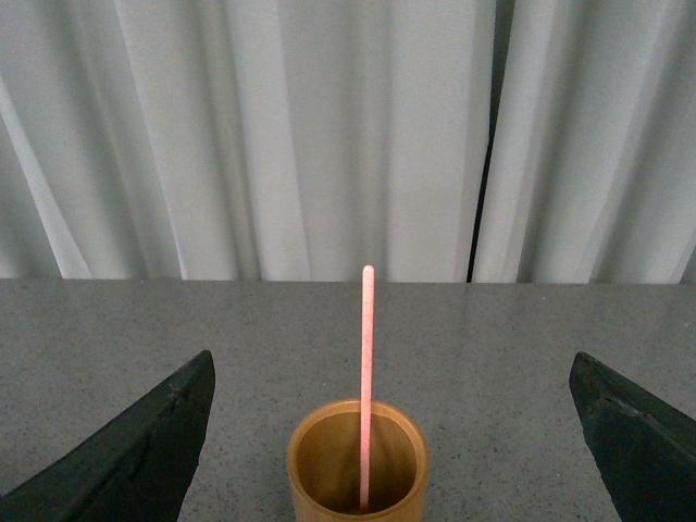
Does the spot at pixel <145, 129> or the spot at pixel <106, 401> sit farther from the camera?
spot at pixel <145, 129>

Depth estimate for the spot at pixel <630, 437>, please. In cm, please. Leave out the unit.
8.0

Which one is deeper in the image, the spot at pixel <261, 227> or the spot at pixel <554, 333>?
spot at pixel <261, 227>

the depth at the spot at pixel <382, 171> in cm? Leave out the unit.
59.3

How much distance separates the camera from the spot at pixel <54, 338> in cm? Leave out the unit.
55.2

